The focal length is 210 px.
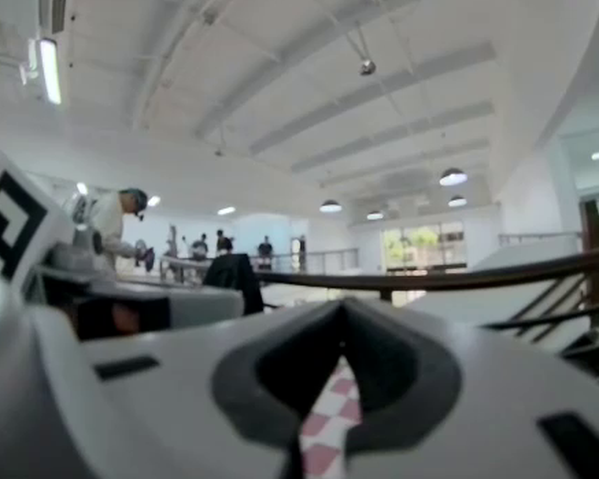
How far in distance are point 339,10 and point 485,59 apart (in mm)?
2184

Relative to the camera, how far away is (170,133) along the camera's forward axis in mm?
3791

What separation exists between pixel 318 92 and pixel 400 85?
138.9 centimetres

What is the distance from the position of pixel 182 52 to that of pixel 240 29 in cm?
73.3

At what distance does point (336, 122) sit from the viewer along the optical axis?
3.740m

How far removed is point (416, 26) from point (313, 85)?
5.889 ft

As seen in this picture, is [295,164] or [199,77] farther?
[295,164]

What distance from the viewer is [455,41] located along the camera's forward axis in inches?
55.77

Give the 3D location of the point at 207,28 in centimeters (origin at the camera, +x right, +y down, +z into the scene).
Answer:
(-106.5, -203.3, 139.0)

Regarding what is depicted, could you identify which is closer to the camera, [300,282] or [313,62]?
[300,282]

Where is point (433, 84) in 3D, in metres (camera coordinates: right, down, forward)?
(2.104, -2.455, 2.252)

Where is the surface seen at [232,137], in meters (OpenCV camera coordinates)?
(-1.662, -2.316, 4.474)

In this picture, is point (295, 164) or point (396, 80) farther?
point (295, 164)

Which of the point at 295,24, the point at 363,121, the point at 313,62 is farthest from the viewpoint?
the point at 363,121

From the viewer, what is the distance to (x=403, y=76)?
226.7 centimetres

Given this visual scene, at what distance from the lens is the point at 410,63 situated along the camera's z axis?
6.361ft

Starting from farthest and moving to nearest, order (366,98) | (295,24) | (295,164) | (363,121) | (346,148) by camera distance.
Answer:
(295,164), (346,148), (363,121), (366,98), (295,24)

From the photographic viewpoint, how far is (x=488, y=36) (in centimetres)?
112.6

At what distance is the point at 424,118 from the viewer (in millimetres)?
3239

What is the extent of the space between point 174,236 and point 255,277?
12.858 feet

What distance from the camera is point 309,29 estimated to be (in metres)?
1.674

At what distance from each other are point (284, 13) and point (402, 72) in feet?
6.414

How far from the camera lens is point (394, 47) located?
1.790 m
